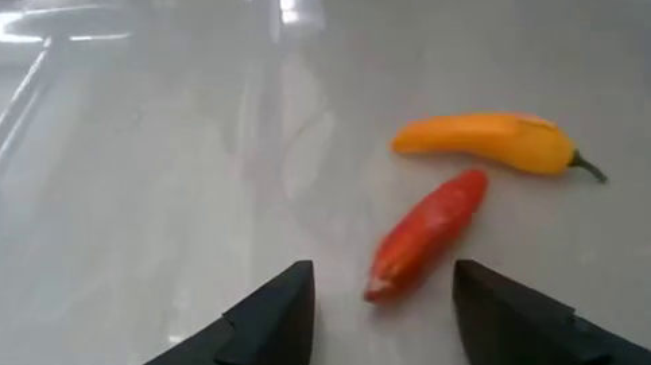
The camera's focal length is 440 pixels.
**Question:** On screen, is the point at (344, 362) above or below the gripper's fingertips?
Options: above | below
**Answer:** below

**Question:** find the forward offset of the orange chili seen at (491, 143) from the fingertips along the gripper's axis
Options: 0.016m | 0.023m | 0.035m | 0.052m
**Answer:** 0.035m

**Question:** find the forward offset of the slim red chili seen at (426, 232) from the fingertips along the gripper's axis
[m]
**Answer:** 0.008m

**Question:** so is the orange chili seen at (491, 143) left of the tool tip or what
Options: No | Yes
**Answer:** No

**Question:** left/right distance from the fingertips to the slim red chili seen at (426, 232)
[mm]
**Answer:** 11mm right

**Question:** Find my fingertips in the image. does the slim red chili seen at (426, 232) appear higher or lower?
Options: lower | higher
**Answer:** higher

